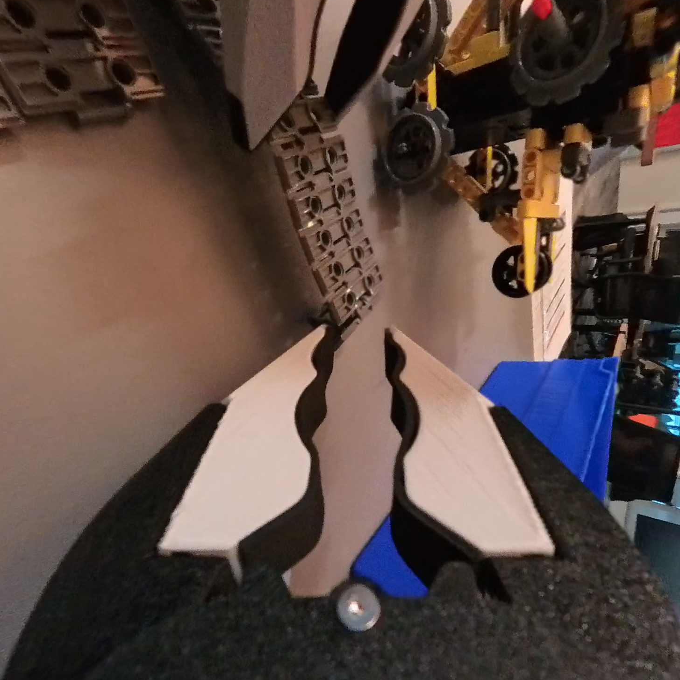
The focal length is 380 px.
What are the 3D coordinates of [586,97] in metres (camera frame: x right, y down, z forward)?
(0.111, -0.107, 0.170)

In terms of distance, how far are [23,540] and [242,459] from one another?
0.247 feet

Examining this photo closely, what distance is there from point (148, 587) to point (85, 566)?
12mm

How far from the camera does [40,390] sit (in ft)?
0.348

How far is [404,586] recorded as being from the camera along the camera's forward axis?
0.196m

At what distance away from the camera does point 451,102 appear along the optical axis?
0.198 meters

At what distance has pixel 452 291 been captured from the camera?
0.288 m

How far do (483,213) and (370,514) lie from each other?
0.628ft

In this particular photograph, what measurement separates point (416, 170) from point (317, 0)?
0.378ft

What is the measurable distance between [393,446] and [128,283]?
18.0cm

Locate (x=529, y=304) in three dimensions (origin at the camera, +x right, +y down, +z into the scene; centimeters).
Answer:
(23.7, -4.0, 45.4)

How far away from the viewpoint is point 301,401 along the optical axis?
96 mm

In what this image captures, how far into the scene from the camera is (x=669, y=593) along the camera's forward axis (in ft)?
13.551

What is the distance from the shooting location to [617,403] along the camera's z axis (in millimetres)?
1915

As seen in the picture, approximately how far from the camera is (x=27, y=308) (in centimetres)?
10.4

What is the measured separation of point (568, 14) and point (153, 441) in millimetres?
215

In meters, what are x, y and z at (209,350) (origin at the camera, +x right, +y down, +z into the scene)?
(-0.047, 0.005, 0.142)

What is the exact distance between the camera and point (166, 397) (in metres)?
0.131
